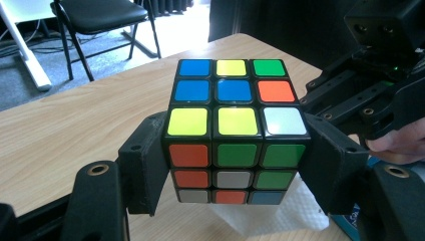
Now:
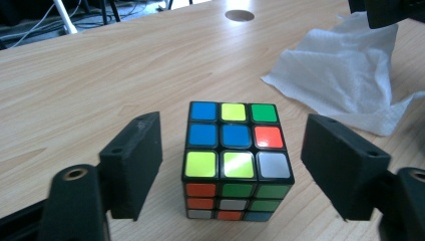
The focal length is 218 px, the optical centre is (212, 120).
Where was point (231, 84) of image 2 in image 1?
hidden
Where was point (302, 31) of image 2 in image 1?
hidden
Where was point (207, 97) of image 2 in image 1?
hidden
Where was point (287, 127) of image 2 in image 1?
hidden
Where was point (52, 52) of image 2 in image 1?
[9, 126]
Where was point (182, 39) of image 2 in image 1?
[138, 105]
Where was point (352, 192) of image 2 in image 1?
on the gripper
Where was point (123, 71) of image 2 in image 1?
[82, 145]
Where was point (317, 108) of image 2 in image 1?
hidden
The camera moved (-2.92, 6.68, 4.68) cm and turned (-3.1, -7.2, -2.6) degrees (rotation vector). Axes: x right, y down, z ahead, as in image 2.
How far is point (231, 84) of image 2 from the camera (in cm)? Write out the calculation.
In image 1: hidden, so can't triangulate
Depth ≈ 24.3 cm
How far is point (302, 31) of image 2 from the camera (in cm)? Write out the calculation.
In image 1: hidden, so can't triangulate
Depth ≈ 33.6 cm
